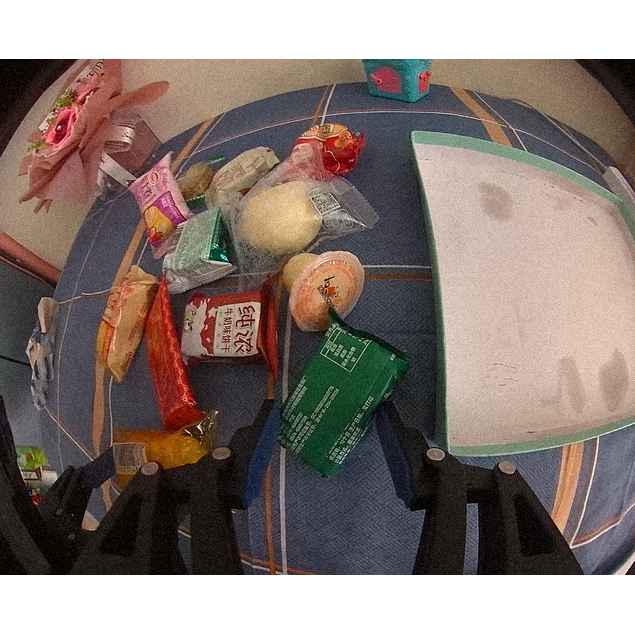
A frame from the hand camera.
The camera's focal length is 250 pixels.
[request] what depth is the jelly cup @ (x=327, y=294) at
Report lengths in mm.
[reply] approximately 133 mm
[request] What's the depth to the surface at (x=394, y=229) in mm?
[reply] approximately 160 mm
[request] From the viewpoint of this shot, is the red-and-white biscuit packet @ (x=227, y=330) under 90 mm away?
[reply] no
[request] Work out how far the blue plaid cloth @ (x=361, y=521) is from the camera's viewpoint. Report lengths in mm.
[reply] approximately 106 mm
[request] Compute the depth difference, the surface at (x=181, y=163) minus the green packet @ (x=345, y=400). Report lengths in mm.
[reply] approximately 176 mm
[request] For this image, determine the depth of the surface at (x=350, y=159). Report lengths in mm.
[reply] approximately 151 mm
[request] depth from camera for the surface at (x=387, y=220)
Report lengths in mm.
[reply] approximately 164 mm
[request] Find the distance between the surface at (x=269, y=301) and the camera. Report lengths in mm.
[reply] approximately 140 mm
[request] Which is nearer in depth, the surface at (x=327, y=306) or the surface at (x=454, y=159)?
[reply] the surface at (x=327, y=306)
